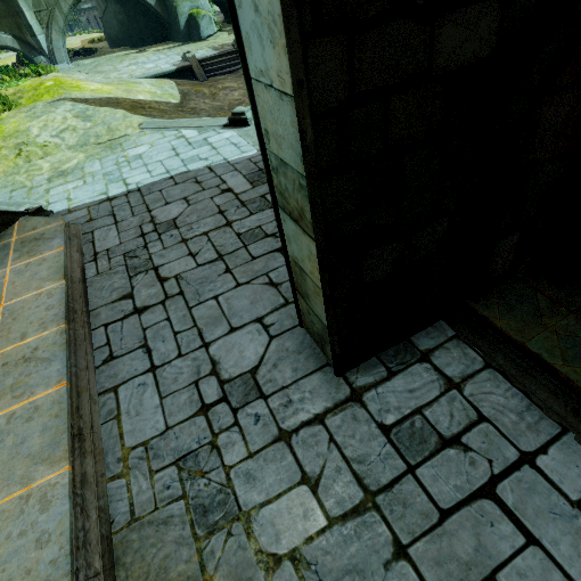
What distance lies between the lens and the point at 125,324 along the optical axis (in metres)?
5.50

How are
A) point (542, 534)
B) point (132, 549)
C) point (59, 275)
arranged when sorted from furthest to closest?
1. point (59, 275)
2. point (132, 549)
3. point (542, 534)

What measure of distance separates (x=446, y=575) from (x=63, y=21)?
1266 inches

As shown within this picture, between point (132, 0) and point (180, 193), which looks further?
point (132, 0)

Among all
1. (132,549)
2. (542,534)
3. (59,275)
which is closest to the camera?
(542,534)

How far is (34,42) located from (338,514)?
31.6 m

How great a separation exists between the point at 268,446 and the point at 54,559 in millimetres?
1963

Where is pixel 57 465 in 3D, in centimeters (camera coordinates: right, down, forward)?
(-231, 174, 373)

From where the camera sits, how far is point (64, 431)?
400 centimetres

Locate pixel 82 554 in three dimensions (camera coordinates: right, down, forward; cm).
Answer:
(-178, 227, 323)

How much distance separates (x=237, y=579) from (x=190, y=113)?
52.6ft

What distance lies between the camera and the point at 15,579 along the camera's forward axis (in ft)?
10.1

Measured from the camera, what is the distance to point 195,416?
4191 millimetres

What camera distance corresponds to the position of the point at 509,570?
276 cm

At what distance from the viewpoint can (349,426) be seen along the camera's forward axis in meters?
3.80

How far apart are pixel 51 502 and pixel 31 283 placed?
157 inches

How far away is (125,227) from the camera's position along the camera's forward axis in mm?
7627

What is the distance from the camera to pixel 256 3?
7.31 feet

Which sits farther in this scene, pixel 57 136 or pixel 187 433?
pixel 57 136

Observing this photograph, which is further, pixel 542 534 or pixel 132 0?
pixel 132 0

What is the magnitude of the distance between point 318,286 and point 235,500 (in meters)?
2.17

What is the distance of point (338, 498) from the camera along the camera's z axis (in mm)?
3328

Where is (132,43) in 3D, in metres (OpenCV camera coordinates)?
(-11.45, -17.98, 26.84)
